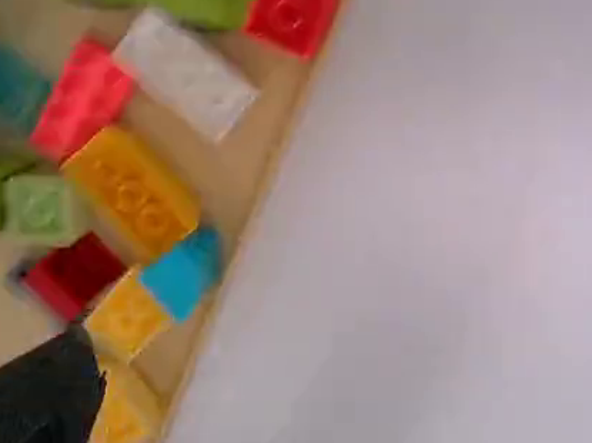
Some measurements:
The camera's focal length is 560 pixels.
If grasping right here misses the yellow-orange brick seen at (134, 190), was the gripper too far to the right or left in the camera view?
right

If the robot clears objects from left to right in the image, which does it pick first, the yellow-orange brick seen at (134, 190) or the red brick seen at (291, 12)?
the yellow-orange brick

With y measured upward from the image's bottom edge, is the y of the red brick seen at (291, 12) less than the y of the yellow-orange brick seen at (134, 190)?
no

